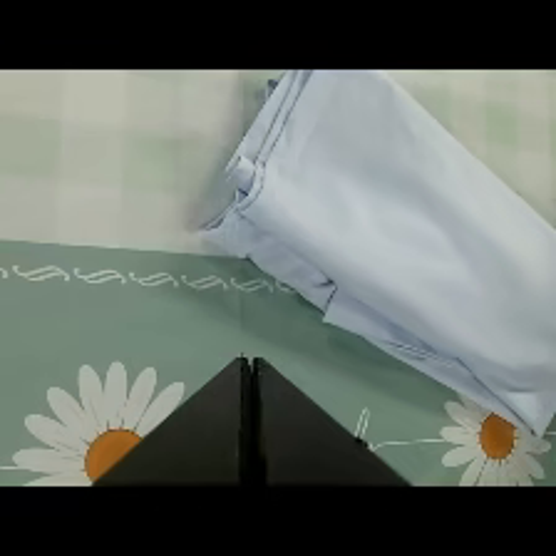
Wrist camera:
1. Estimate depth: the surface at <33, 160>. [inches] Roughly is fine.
14 inches
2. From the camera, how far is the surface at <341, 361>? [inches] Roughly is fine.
17 inches
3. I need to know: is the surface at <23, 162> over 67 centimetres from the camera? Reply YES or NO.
NO
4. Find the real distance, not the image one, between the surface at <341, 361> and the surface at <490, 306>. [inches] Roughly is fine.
5 inches
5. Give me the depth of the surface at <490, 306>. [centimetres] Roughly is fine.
44 centimetres
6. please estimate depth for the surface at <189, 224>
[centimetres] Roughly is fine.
39 centimetres
